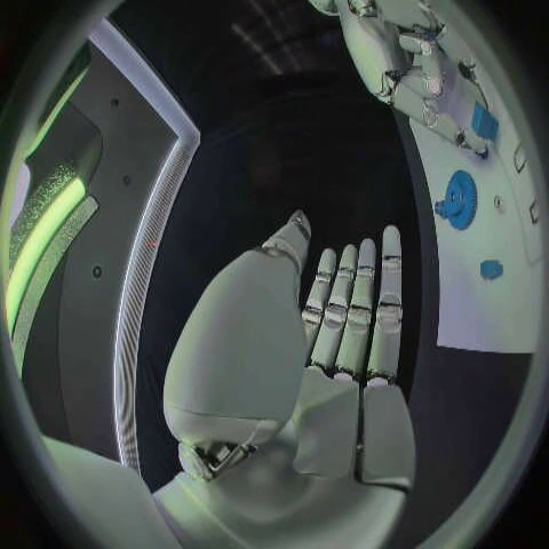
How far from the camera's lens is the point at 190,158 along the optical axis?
50.10 inches

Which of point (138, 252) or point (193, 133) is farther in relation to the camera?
point (193, 133)

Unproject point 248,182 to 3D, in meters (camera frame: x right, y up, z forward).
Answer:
(-0.162, 0.418, 0.814)

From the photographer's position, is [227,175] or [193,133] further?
[193,133]

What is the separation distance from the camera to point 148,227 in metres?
1.013

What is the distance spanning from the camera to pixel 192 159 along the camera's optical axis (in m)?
1.247

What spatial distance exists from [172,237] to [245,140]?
0.789 metres

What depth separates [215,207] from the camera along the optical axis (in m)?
0.869

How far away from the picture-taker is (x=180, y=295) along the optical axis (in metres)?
0.802

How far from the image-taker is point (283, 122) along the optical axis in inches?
33.67

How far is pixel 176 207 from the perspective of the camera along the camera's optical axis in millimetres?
1090

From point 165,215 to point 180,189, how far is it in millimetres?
238

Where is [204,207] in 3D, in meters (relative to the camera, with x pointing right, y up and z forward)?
(-0.480, 0.352, 0.918)

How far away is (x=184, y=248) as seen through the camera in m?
0.892

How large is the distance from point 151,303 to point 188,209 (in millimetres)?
623

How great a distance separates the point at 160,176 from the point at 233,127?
2.544 ft

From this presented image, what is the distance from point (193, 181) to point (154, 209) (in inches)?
16.08

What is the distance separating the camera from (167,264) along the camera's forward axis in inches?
36.70

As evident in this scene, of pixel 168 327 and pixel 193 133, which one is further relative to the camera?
pixel 193 133

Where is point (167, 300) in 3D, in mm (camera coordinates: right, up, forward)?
(-703, -132, 844)

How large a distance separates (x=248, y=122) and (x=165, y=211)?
923mm
